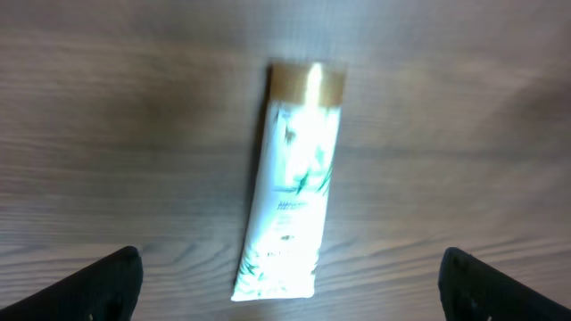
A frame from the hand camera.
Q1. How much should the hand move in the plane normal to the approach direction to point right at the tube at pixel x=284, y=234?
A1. 1 mm to the left and 69 mm down.

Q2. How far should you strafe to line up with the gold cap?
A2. 13 mm to the right.

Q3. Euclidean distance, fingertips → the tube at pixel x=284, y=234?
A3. Approximately 119 mm.

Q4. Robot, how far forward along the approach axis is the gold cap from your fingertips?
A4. 98 mm forward.

